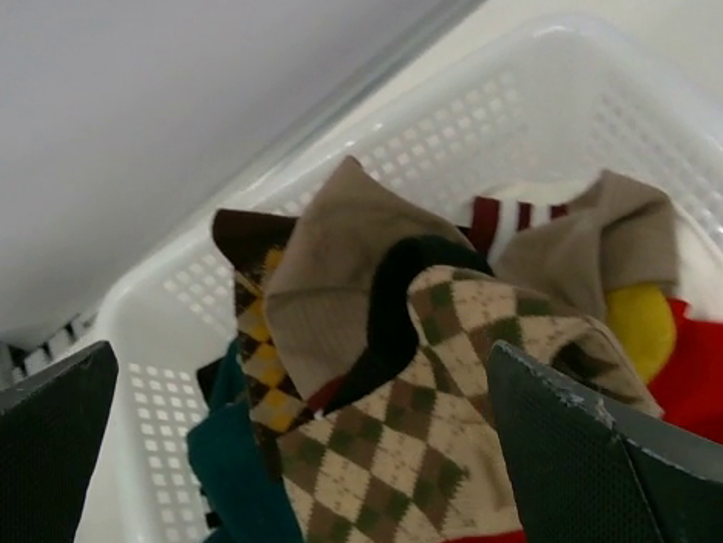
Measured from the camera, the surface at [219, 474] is 33.1 cm away.
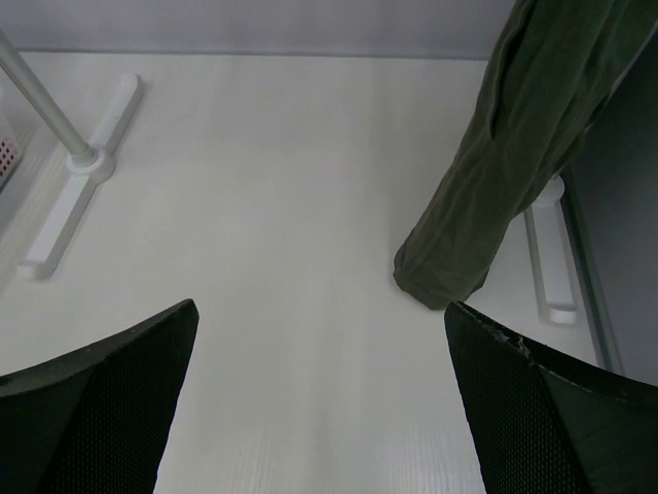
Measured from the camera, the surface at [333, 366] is 43.8 cm away.
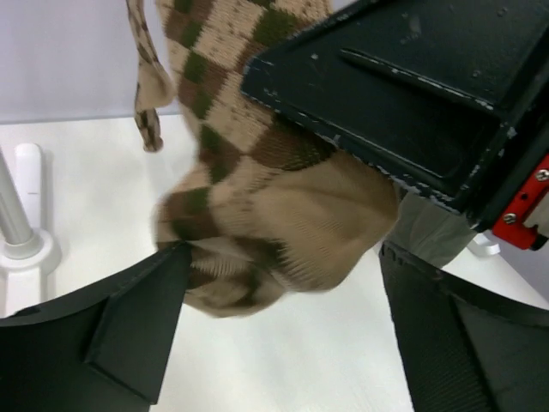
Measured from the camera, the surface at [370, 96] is 9.7 cm away.
